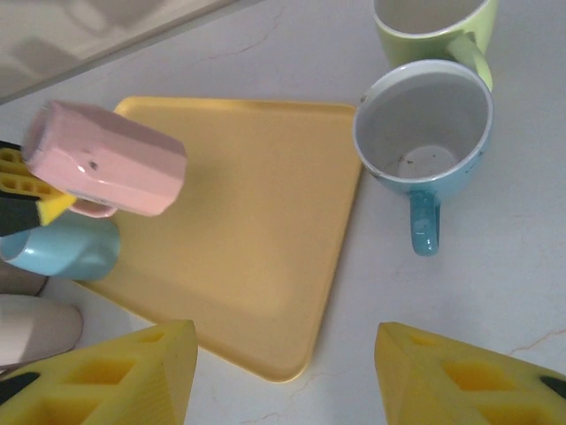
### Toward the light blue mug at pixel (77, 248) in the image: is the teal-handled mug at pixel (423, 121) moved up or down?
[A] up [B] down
[B]

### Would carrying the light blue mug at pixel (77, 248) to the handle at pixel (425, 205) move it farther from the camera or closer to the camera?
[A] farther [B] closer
[B]

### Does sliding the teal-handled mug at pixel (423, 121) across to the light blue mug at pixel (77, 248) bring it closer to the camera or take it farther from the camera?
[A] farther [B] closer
[A]

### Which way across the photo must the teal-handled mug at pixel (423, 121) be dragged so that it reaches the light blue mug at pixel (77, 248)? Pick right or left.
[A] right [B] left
[B]

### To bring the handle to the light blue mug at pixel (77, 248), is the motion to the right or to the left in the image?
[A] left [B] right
[A]

